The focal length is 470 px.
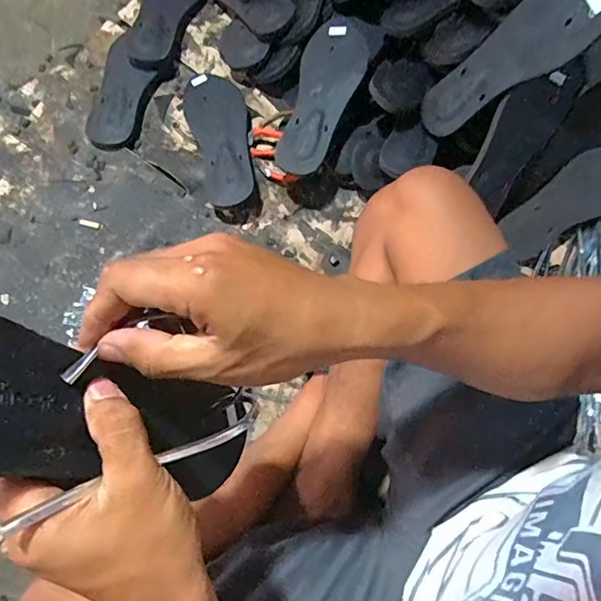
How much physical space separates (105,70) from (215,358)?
0.692 meters

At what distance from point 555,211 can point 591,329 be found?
1.565 ft

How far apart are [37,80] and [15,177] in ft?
0.532

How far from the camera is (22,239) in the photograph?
2.215 ft

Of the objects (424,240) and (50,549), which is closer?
(50,549)

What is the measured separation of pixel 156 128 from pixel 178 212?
148mm

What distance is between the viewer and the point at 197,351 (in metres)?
0.239

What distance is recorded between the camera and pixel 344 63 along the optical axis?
2.158ft

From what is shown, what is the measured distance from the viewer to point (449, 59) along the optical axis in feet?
2.238

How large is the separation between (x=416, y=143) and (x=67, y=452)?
24.08 inches

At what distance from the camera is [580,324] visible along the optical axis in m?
0.314

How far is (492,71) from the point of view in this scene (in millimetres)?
626

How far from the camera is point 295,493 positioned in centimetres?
50.6

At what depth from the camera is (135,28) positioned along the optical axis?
759mm

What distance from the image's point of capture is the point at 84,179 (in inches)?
27.78

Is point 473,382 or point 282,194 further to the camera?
point 282,194

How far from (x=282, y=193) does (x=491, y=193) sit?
32.9cm

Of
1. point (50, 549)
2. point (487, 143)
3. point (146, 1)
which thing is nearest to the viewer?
point (50, 549)

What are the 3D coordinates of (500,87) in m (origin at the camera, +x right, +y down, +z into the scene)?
(0.266, -0.282, 0.630)

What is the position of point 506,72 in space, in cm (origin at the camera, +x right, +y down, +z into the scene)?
(26.9, -29.8, 61.9)

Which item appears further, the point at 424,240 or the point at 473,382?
the point at 424,240

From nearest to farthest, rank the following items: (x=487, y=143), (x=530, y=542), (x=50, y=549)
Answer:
(x=50, y=549) → (x=530, y=542) → (x=487, y=143)

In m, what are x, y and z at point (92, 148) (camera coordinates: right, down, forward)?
(-0.315, -0.231, 0.716)
